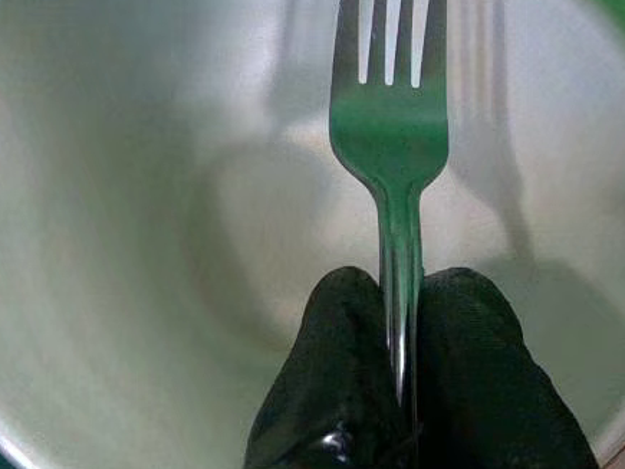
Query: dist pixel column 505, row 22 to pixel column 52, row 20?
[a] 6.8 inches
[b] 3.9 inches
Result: b
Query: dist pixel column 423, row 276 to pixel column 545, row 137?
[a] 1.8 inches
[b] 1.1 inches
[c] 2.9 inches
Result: c
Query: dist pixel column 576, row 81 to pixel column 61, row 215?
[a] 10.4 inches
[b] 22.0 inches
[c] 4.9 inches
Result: c
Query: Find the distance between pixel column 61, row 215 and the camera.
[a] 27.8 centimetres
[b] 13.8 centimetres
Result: b
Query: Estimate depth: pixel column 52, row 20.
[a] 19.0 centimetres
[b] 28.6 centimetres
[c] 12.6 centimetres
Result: c
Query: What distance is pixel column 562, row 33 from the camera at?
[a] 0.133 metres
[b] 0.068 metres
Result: a
